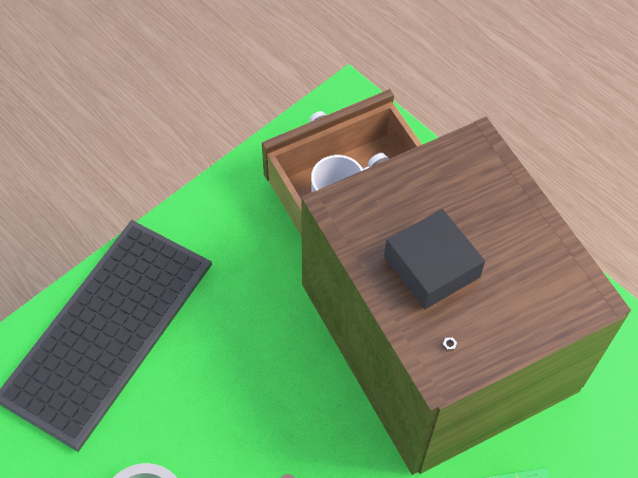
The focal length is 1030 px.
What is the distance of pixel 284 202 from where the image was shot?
1390 mm

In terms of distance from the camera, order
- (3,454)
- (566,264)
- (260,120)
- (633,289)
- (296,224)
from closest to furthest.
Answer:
(566,264)
(3,454)
(296,224)
(633,289)
(260,120)

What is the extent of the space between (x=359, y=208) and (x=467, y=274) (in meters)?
0.153

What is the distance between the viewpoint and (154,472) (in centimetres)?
120.9

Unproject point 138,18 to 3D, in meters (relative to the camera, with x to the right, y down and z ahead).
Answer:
(-0.486, -0.593, 2.746)

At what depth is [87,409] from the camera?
1.255 metres

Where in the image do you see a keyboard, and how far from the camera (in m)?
[103, 335], 1.305 m

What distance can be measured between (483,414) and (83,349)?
507 millimetres

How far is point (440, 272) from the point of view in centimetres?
108.2

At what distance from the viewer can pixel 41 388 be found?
4.171 ft

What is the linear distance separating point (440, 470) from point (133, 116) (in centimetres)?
159.1

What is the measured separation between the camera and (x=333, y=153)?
4.695 ft

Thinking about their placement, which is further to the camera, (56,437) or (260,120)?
(260,120)

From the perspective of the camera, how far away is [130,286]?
1340 millimetres

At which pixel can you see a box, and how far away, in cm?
(434, 258), 109.1 cm

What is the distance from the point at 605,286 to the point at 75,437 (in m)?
0.646

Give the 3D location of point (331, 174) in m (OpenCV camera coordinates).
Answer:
(0.017, -0.088, 1.382)

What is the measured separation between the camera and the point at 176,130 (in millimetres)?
2562
